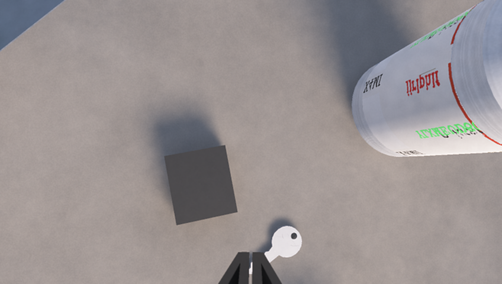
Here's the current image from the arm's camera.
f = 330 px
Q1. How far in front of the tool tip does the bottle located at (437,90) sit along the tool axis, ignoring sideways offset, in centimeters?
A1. 4.2 cm.

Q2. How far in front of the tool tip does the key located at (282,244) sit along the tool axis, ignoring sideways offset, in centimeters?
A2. 9.5 cm.

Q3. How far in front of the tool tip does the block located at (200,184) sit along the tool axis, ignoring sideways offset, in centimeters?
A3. 7.9 cm.

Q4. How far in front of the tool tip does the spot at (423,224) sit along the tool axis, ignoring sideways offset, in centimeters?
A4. 11.4 cm.

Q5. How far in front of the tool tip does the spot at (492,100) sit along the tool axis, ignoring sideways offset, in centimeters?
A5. 1.9 cm.

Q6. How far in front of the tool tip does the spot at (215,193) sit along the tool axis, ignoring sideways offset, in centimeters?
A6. 7.9 cm.

